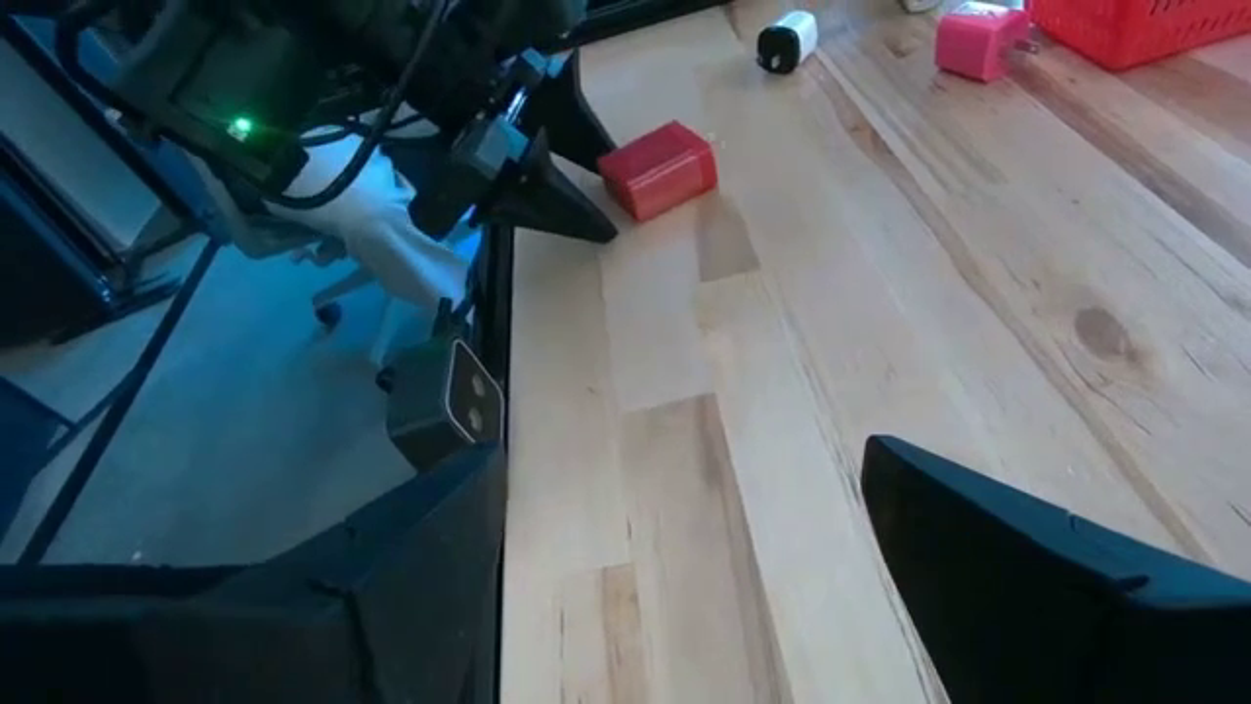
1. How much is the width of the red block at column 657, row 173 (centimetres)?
Close to 6.3 centimetres.
